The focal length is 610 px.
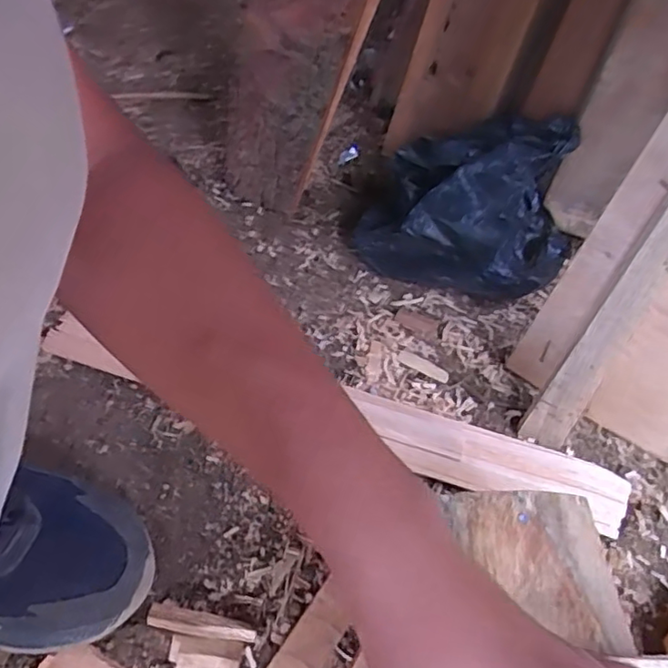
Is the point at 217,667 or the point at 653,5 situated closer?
the point at 217,667

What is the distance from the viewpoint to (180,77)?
896mm

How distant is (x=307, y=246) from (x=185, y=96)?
0.339m

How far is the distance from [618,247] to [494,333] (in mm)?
141

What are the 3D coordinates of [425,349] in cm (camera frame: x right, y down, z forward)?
(8.4, 1.4, 55.7)

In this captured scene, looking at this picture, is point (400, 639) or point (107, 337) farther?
point (107, 337)

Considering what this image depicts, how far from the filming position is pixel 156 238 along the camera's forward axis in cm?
26.2

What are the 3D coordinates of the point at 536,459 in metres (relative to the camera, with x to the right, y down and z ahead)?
(0.164, 0.101, 0.491)

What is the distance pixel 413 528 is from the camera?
21.8cm

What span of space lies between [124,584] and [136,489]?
0.314ft

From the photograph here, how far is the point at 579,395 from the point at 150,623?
0.358 m

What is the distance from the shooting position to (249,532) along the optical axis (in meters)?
0.450

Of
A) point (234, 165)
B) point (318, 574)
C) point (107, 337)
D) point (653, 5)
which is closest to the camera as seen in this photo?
point (107, 337)

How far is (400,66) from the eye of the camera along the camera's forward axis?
793mm

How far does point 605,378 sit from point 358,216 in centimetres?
29.9

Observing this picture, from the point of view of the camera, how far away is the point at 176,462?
489mm

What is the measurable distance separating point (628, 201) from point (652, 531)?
0.253 m

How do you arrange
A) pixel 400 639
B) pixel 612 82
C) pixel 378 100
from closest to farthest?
pixel 400 639 < pixel 612 82 < pixel 378 100

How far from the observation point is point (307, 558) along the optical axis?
1.455 feet

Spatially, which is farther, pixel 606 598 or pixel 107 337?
pixel 606 598

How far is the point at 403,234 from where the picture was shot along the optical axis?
59.9cm

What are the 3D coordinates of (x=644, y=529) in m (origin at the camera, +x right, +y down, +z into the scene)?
(0.239, 0.150, 0.469)

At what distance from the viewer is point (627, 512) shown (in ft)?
1.560
